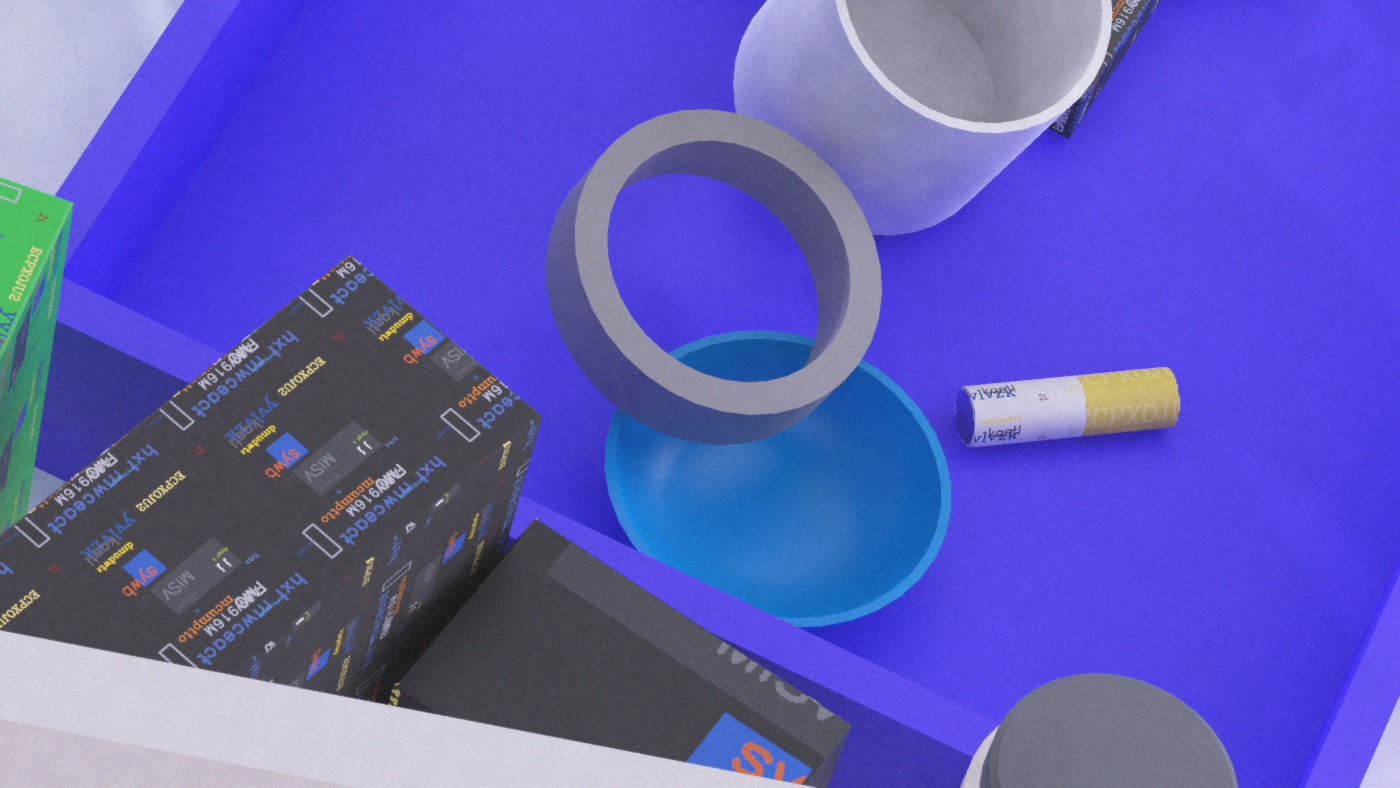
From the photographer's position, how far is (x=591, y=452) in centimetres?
167.3

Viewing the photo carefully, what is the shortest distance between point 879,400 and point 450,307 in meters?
0.131

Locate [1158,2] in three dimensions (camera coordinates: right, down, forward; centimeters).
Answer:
(14.5, -12.4, 180.3)

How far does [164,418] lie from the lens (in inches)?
55.16

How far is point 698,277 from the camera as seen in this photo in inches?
67.54

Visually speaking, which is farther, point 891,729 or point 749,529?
point 749,529

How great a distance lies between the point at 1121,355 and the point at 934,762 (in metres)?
0.210

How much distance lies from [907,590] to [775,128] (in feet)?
0.462

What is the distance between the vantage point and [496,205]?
1717 mm

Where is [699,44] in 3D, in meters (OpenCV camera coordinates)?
(0.000, -0.108, 1.765)

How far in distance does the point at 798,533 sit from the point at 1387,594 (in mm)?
172

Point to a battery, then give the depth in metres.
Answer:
(1067, 407), 1.692 metres

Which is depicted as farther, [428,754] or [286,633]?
[286,633]

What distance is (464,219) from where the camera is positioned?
5.617ft

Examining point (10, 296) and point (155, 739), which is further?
point (10, 296)

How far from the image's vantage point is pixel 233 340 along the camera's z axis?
65.86 inches

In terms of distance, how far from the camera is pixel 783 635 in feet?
5.129

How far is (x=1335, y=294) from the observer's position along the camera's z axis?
175.5 cm
